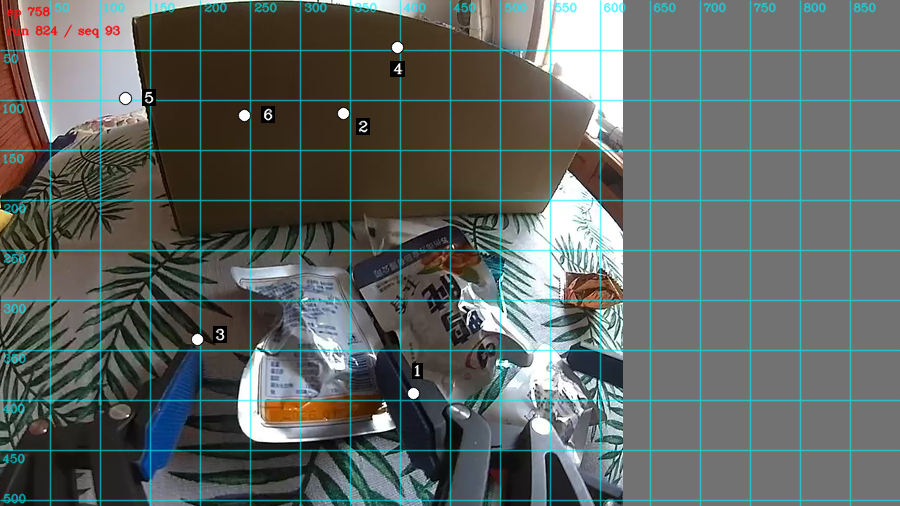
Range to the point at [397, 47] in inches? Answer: 4.1 inches
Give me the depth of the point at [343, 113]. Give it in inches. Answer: 5.1 inches
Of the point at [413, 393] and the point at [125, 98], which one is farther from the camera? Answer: the point at [125, 98]
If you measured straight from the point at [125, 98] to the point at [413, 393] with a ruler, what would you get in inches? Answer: 81.6 inches
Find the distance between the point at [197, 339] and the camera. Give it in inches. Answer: 4.9 inches
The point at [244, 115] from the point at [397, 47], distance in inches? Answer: 2.9 inches
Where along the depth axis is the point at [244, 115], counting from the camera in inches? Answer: 4.7 inches
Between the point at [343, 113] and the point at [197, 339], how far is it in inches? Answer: 4.7 inches
